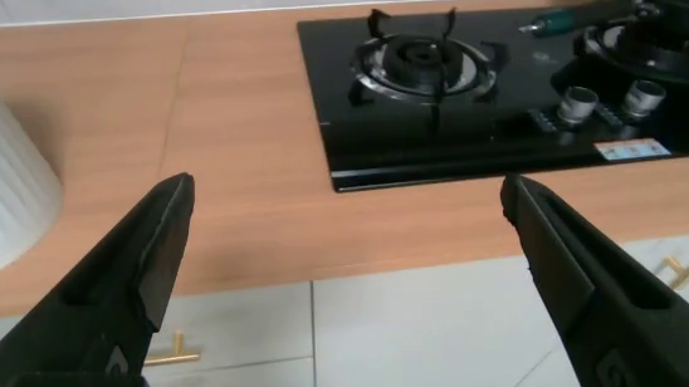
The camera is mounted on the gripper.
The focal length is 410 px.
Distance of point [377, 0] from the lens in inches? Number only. 30.6
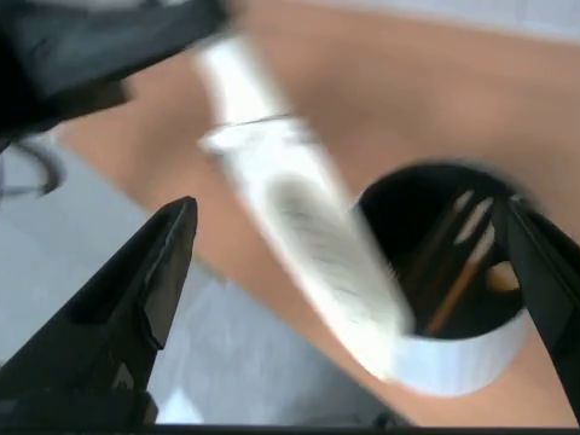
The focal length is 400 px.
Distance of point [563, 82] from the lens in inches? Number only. 21.8
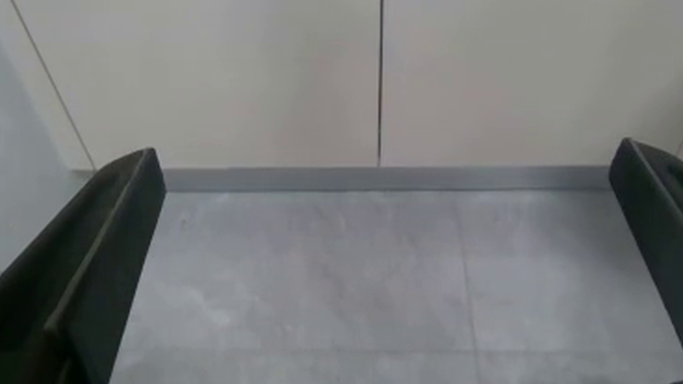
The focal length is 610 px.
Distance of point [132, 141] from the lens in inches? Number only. 33.3
